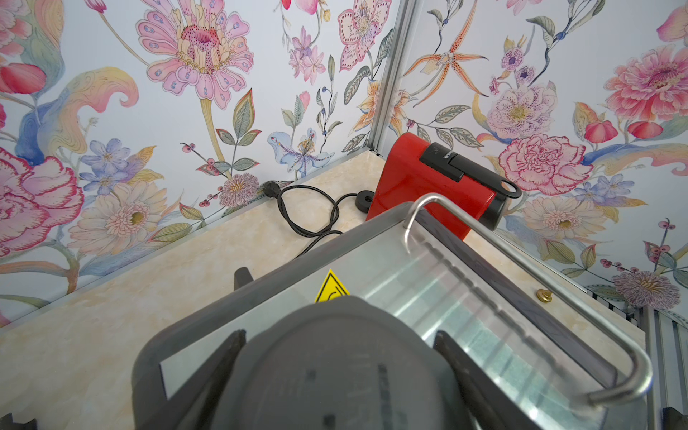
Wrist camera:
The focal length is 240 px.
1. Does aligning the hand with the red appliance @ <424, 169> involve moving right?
yep
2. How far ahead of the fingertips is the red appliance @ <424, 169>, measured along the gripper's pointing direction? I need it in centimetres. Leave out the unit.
32.7
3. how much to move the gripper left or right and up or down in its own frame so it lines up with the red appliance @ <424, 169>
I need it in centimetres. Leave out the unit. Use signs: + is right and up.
(14.0, -3.8)
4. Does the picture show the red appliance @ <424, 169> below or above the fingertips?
above
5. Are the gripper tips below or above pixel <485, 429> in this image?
above
